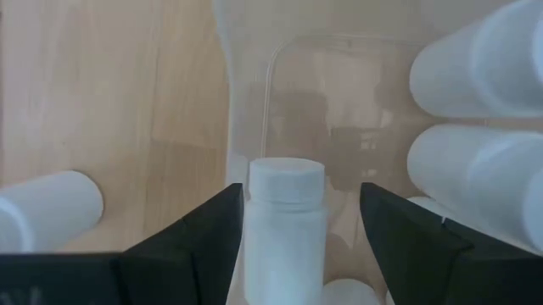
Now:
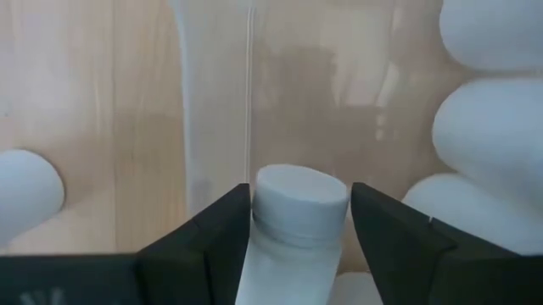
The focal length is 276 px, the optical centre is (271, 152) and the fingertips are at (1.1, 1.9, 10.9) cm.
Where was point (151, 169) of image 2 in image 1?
[177, 188]
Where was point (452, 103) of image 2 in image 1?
[422, 139]
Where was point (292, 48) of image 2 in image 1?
[294, 91]
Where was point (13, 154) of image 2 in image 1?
[65, 174]
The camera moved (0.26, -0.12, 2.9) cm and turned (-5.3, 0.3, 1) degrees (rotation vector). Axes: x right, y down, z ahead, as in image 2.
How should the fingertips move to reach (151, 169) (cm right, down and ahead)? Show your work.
Same point in image 1: (177, 188)
Lens distortion: small
Without the rotation = (177, 188) rotated by (5.3, -0.3, -1) degrees = (177, 164)
Shift in x = 177 - 151 = 26 px
Pixels from centre = 177 - 271 = -94 px
Depth = (focal length * move right - pixels from centre * move ahead) / shift = (276 * 0.26 - (-94) * 2.9) / 26 = (71.76 - (-272.6)) / 26 = 344.36 / 26 = 13.2 cm
Right of the camera = (x - centre x) * depth / focal length = (151 - 271) * 13.2 / 276 = -5.7 cm
Down from the camera = (y - centre y) * depth / focal length = (169 - 152) * 13.2 / 276 = 0.8 cm
From the fingertips = (right, down, depth) - fingertips = (-5.7, 0.8, 13.2) - (1.1, 1.9, 10.9) = (-6.8, -1.1, 2.3) cm
If I closed now, would that point be between the fingertips? no
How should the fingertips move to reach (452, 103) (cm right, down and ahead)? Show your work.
Same point in image 1: (422, 139)
Lens distortion: small
Without the rotation = (422, 139) rotated by (5.3, -0.3, -1) degrees = (421, 111)
Shift in x = 421 - 452 = -31 px
Pixels from centre = 421 - 271 = 150 px
Depth = (focal length * move right - pixels from centre * move ahead) / shift = (276 * 0.26 - 150 * 2.9) / (-31) = (71.76 - 435) / (-31) = -363.24 / (-31) = 11.7 cm
Right of the camera = (x - centre x) * depth / focal length = (452 - 271) * 11.7 / 276 = 7.7 cm
Down from the camera = (y - centre y) * depth / focal length = (103 - 152) * 11.7 / 276 = -2.1 cm
From the fingertips = (right, down, depth) - fingertips = (7.7, -2.1, 11.7) - (1.1, 1.9, 10.9) = (6.6, -4.0, 0.8) cm
If I closed now, would that point be between the fingertips? no
